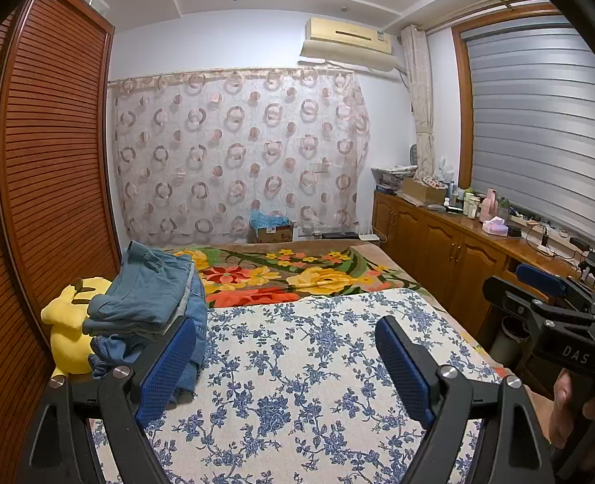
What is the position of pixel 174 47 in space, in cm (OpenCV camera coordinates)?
(-100.8, -168.1, 153.1)

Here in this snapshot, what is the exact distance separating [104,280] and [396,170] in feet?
6.983

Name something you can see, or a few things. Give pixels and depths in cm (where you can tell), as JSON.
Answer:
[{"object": "plush toy", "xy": [66, 327]}, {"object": "bed", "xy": [291, 389], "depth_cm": 32.8}]

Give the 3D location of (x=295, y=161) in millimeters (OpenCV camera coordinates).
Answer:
(-13, -664, 2063)

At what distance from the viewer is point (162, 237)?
2.001 metres

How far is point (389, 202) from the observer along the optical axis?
6.830ft

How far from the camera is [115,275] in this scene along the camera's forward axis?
1060 mm

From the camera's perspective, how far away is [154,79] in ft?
5.146

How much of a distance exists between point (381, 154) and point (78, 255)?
7.712 ft

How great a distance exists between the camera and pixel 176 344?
3.45 inches

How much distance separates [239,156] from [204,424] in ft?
6.441

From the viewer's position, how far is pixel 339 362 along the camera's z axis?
382 millimetres

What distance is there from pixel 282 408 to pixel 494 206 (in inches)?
67.54

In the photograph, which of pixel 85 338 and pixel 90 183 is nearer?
pixel 85 338

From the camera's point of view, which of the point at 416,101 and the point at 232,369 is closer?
the point at 232,369

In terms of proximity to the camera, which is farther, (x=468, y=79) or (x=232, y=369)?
(x=468, y=79)

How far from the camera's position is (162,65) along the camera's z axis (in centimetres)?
156.0

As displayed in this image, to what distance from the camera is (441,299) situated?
152.1cm
